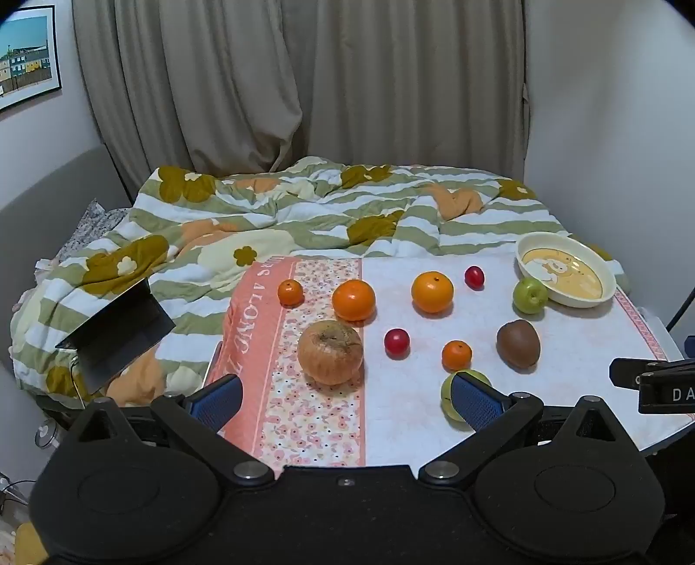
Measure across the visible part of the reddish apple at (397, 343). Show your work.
Actual size ≈ 3.3 cm
Endpoints: (397, 328), (397, 356)
Size in pixels = 356 - 328 = 28 px
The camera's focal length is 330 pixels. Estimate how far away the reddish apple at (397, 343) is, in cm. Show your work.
Depth = focal length * actual size / size in pixels = 330 * 3.3 / 28 = 38.9 cm
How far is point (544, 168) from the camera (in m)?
1.188
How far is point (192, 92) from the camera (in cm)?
111.9
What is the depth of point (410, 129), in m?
1.402
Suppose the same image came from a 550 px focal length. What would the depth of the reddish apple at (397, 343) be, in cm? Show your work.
Depth = focal length * actual size / size in pixels = 550 * 3.3 / 28 = 64.8 cm
